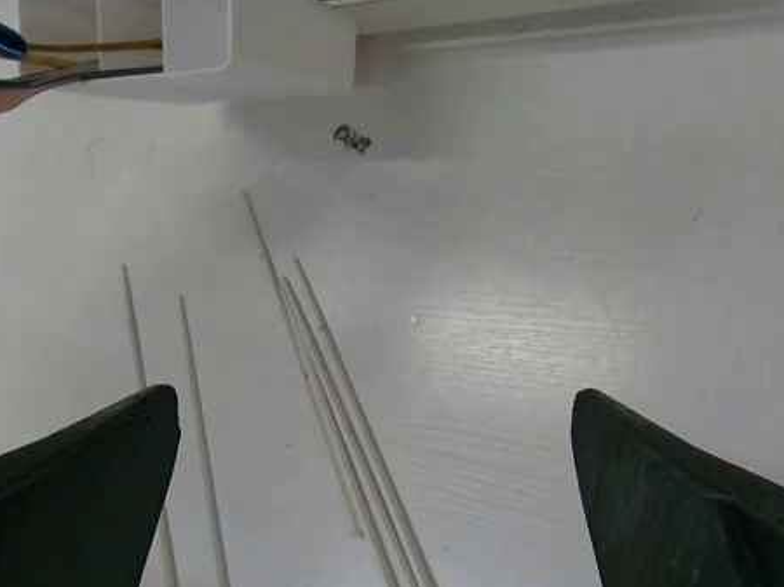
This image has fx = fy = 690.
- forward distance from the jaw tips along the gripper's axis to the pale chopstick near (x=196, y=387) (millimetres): 175
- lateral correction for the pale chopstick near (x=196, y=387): left
